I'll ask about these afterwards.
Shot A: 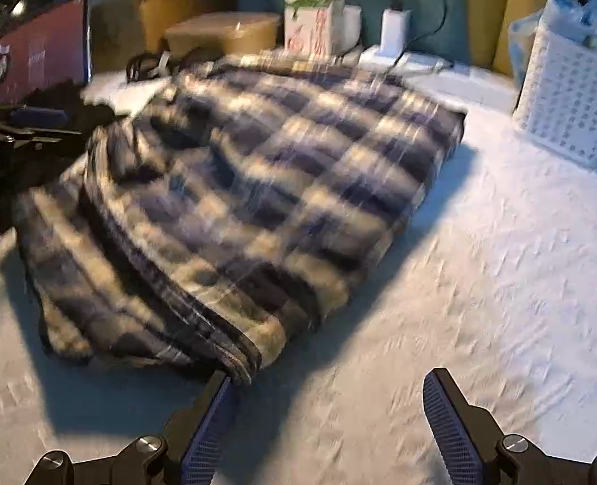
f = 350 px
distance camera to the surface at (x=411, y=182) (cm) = 19
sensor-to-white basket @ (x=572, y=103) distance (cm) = 22
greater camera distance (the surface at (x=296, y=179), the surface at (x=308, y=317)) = surface at (x=296, y=179)
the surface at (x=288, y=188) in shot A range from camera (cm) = 18
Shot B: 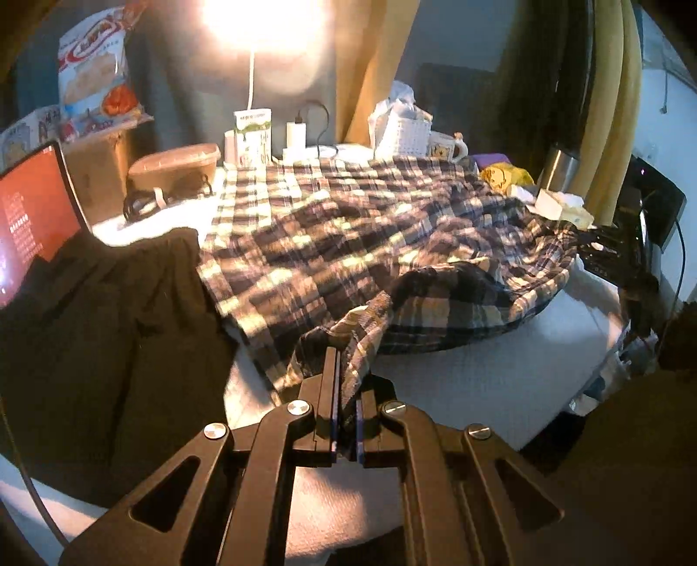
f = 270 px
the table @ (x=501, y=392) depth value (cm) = 17
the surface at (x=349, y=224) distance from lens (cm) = 28
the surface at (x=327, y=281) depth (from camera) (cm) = 21
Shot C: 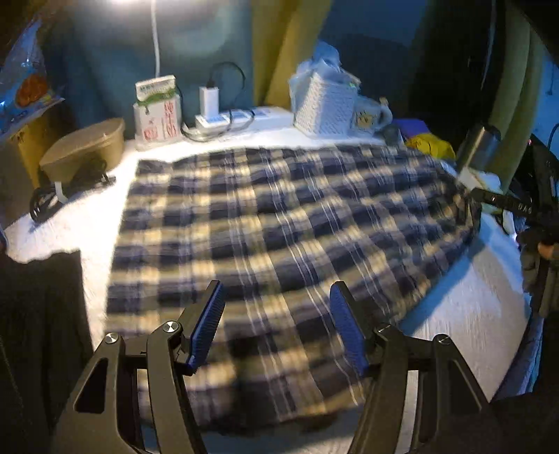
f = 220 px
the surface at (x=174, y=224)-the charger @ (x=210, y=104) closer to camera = surface at (x=174, y=224)
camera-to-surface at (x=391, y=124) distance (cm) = 42
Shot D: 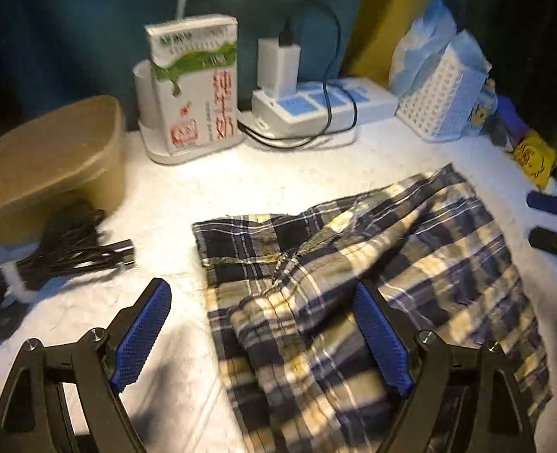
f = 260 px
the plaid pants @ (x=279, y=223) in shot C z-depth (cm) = 20
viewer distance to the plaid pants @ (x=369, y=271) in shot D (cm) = 12
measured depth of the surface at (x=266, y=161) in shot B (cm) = 44
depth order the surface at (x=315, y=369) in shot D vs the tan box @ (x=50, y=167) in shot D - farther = tan box @ (x=50, y=167) in shot D
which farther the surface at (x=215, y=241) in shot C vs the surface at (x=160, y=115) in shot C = surface at (x=160, y=115) in shot C
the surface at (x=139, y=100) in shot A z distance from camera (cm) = 37
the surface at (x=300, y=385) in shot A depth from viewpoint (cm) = 13
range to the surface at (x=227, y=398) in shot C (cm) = 10
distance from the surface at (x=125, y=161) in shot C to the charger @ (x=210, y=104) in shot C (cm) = 18
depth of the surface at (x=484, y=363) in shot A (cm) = 13
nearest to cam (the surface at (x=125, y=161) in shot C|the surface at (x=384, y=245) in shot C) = surface at (x=384, y=245) in shot C
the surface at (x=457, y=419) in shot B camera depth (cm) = 16
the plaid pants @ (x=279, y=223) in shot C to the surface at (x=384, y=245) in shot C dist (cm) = 10
